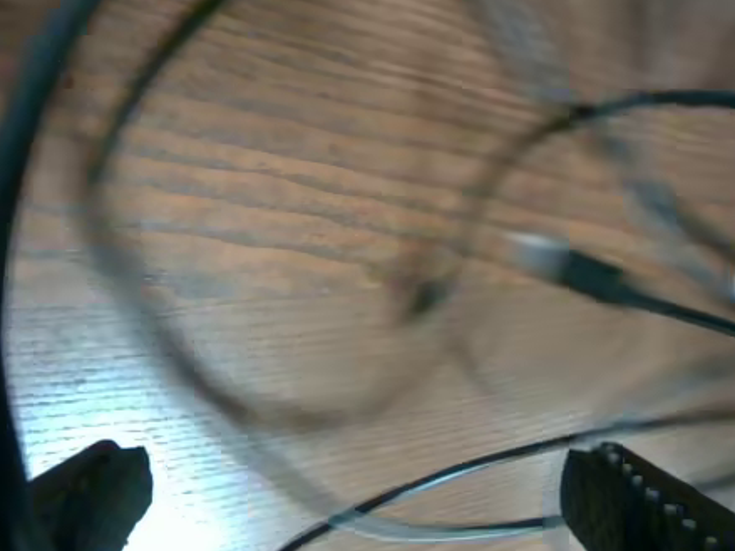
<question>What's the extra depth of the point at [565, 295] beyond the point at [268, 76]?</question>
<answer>106 mm.</answer>
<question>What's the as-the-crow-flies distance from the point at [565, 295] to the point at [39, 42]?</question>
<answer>264 mm.</answer>
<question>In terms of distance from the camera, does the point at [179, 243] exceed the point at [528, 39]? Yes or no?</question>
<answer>No.</answer>
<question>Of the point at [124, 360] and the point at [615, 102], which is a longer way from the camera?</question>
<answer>The point at [615, 102].</answer>
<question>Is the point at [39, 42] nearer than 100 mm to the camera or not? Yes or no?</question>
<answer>No.</answer>
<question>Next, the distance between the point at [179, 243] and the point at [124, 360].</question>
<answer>46 mm.</answer>
